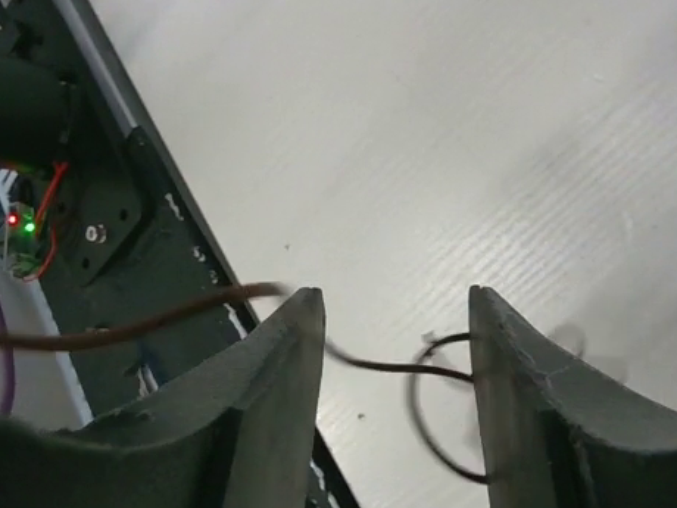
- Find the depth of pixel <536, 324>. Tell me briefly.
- 21.8 centimetres.
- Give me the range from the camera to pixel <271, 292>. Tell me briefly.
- Its depth is about 28.6 centimetres.
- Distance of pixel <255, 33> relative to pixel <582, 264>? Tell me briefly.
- Somewhere around 18.8 centimetres.
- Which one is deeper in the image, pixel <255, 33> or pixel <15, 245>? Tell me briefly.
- I think pixel <15, 245>.
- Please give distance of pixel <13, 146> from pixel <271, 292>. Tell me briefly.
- About 16.9 centimetres apart.
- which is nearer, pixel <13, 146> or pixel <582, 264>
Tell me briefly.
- Pixel <582, 264> is closer to the camera.
